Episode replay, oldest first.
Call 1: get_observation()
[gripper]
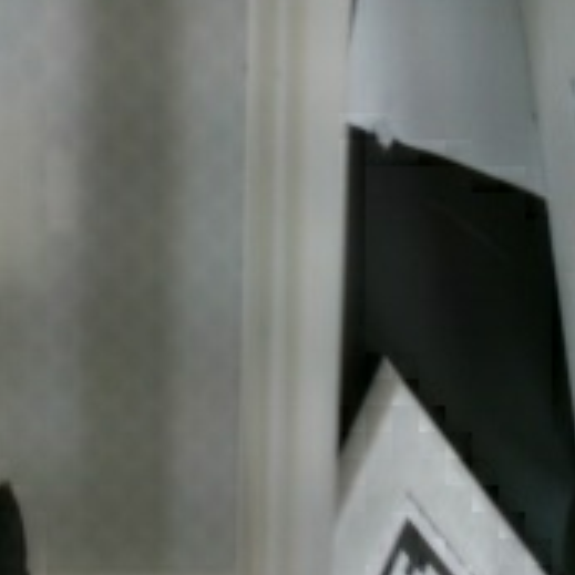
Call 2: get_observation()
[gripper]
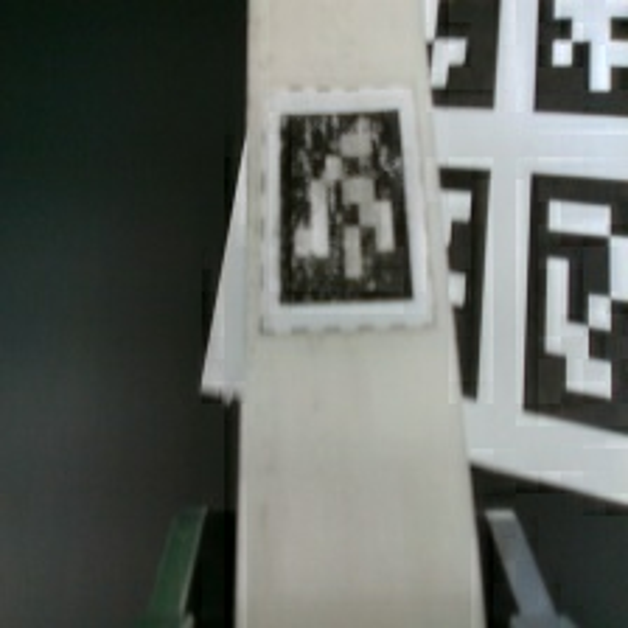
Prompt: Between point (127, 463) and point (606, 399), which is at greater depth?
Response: point (127, 463)

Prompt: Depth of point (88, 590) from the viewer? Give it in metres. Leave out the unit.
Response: 0.164

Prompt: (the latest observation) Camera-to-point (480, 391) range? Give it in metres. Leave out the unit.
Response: 0.142

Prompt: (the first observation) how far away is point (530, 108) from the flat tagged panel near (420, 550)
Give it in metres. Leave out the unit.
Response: 0.072

